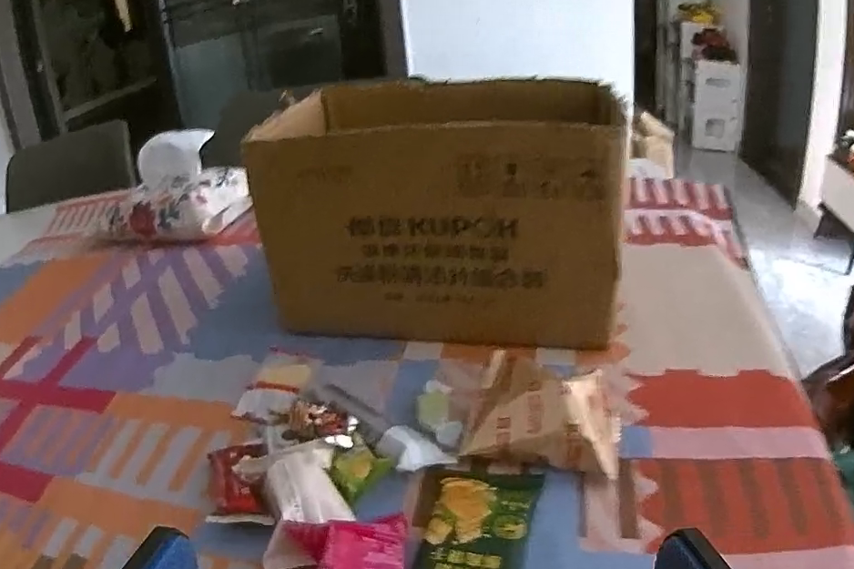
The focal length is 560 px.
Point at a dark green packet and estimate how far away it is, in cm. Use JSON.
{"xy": [478, 548], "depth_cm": 23.4}
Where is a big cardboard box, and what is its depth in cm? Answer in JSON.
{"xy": [442, 211], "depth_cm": 31.3}
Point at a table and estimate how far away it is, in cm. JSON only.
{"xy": [73, 375], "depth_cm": 39.2}
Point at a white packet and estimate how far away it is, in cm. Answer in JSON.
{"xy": [300, 493], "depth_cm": 25.2}
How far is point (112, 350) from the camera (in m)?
0.416
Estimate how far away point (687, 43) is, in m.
2.973
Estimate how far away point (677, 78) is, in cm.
322.8
